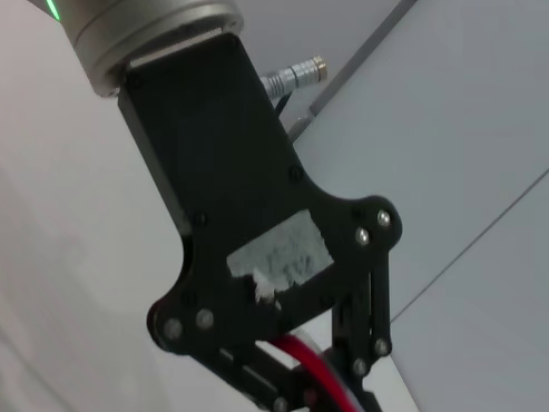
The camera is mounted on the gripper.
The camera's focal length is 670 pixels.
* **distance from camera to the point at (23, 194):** 32.3 centimeters.
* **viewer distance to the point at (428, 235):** 56.7 centimeters.
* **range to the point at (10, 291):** 27.1 centimeters.
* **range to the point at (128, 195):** 39.2 centimeters.
